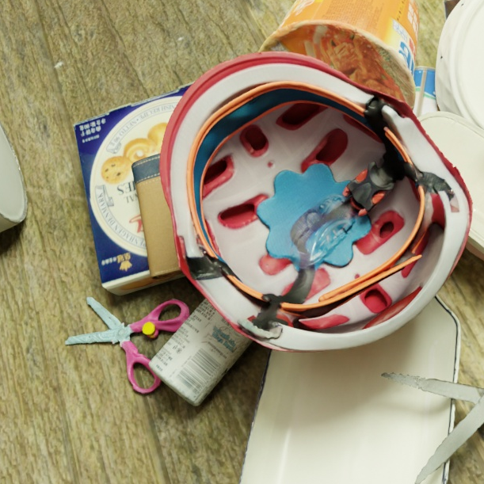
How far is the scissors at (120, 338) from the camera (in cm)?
69.0
